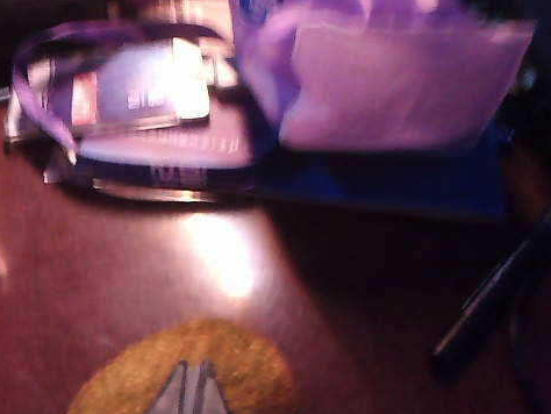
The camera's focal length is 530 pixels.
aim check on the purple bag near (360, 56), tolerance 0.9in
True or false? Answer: false
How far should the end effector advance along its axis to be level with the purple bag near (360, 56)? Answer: About 12.7cm, forward only.
